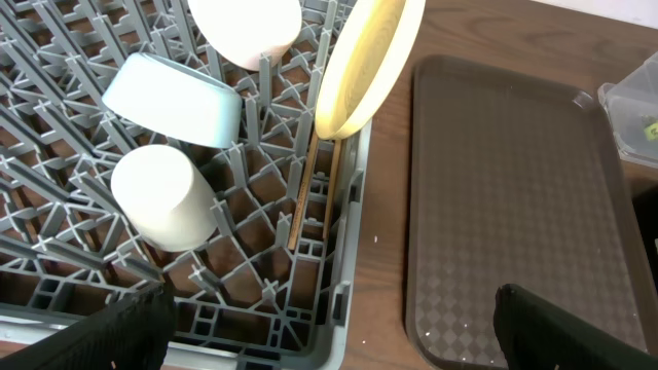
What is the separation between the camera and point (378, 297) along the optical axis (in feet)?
1.127

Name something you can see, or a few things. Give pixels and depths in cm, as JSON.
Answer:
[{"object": "wooden chopsticks", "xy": [301, 200], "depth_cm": 34.8}]

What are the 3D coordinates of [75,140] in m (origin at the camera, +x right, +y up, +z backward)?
(-0.246, 0.043, -0.317)

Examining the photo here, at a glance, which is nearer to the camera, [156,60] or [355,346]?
[156,60]

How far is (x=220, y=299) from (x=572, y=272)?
39.6 cm

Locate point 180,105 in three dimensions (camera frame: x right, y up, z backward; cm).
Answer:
(-12.2, 6.4, -26.7)

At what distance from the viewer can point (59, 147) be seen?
35.2 cm

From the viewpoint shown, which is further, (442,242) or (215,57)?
(442,242)

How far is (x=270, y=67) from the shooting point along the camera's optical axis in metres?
0.342

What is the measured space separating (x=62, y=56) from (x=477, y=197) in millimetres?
523

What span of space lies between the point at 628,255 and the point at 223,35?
20.95 inches

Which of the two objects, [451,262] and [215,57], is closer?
[215,57]

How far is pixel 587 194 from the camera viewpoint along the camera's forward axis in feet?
1.450

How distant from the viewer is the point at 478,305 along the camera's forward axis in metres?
0.357

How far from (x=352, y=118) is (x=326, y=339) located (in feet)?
0.576

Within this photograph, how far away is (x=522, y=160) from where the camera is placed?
44.6cm

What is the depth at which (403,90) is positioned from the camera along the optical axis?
462 mm

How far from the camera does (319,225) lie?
348mm
